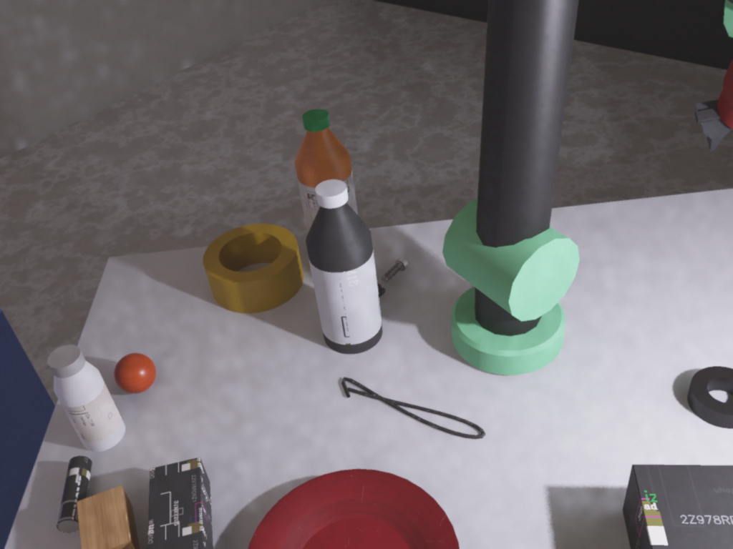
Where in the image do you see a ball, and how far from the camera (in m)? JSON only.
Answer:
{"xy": [134, 373], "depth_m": 0.760}

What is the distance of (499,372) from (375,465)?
0.531 ft

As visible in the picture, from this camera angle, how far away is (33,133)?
2941 millimetres

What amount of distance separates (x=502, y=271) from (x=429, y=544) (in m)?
0.246

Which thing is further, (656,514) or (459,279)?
(459,279)

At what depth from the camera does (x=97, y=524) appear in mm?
629

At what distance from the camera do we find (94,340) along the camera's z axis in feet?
2.817

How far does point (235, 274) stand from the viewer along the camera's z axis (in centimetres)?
85.1

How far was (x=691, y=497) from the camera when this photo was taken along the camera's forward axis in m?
0.557

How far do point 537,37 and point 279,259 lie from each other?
41.4cm

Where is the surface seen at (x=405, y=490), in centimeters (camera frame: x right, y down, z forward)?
(3.4, 18.7, 64.0)

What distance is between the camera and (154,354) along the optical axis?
830 millimetres

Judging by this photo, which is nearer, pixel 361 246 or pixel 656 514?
pixel 656 514

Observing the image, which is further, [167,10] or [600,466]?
[167,10]

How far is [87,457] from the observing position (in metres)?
0.706

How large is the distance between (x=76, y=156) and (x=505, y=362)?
2493 millimetres

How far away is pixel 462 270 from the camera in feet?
2.383

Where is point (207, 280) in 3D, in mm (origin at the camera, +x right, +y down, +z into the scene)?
(-199, 8, 924)
